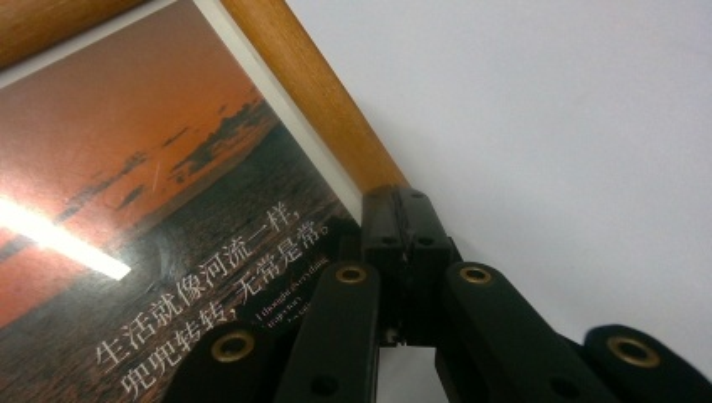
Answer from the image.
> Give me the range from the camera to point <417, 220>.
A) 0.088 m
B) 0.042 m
A
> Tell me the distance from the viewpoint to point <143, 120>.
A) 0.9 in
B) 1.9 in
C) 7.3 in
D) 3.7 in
D
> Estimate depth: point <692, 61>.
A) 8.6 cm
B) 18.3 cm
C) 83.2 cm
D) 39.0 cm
B
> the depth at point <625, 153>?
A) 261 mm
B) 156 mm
B
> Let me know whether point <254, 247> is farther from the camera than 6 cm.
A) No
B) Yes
B
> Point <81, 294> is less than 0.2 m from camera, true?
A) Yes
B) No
A
